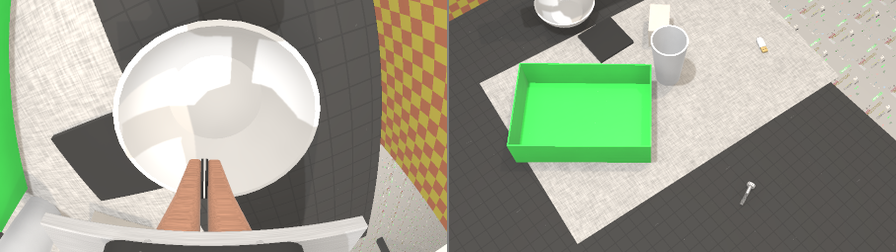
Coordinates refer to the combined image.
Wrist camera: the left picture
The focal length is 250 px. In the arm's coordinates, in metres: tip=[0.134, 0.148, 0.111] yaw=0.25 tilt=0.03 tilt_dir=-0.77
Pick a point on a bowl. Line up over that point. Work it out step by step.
Bowl: pixel (217, 105)
Spot straight below the gripper: (204, 103)
Offset right in the picture ≈ 0.009 m
Offset up in the picture ≈ -0.001 m
Picture right, in the arm's axes = (cos(yaw), sin(yaw)) = (cos(0.25), sin(0.25)) = (0.969, 0.247)
Picture up, in the arm's axes = (-sin(yaw), cos(yaw)) = (-0.247, 0.969)
Move = offset right · picture right + offset up · picture up = 0.009 · (0.969, 0.247) + (-0.001) · (-0.247, 0.969) = (0.009, 0.001) m
Target = tip + move = (0.134, 0.148) + (0.009, 0.001) = (0.143, 0.149) m
Length of the move = √(0.009² + 0.001²) = 0.009 m
Lined up to begin with (within 0.02 m)? 0.009 < 0.02, so yes
